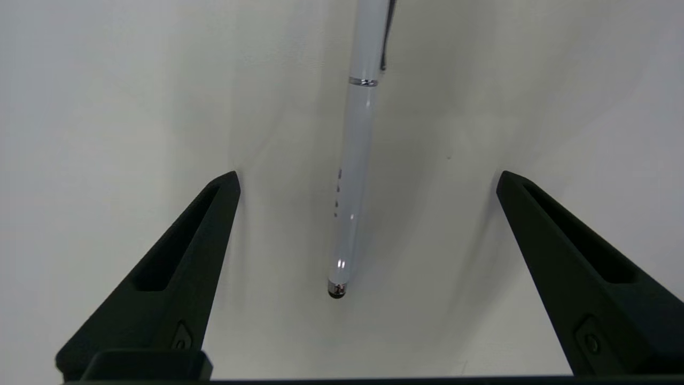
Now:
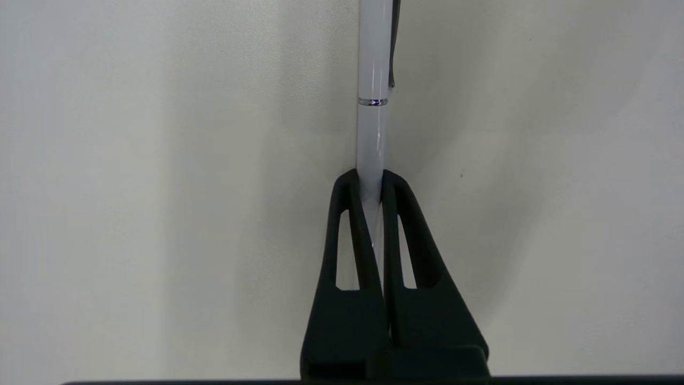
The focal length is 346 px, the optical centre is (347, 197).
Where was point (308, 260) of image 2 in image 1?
[302, 239]
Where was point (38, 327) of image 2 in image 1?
[50, 304]
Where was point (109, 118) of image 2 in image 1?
[121, 104]
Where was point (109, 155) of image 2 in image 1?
[121, 138]
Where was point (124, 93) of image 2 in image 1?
[136, 81]
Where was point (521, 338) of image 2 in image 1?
[504, 318]
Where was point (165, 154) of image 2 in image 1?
[172, 137]
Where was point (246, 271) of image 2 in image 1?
[245, 249]
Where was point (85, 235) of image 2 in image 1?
[96, 214]
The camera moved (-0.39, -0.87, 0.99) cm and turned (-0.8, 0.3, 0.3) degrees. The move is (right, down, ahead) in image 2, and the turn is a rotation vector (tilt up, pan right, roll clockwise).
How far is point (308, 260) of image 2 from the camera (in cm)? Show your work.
In image 1: (302, 239)
Lens distortion: small
Corrected for the turn = (302, 239) rotated by (0.8, -0.3, -0.3) degrees = (300, 234)
Shift in y = 234 − 260 = -26 px
Pixels from centre = 234 − 197 = 37 px
Depth = (focal length × move down − pixels from centre × move ahead) / shift = (346 × (-0.87) − 37 × 0.99) / (-26) = (-301.02 − 36.63) / (-26) = -337.65 / (-26) = 13.0 cm
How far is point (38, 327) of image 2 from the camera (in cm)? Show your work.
In image 1: (50, 304)
Lens distortion: small
Corrected for the turn = (50, 304) rotated by (0.8, -0.3, -0.3) degrees = (49, 301)
Shift in y = 301 − 327 = -26 px
Pixels from centre = 301 − 197 = 104 px
Depth = (focal length × move down − pixels from centre × move ahead) / shift = (346 × (-0.87) − 104 × 0.99) / (-26) = (-301.02 − 102.96) / (-26) = -403.98 / (-26) = 15.5 cm
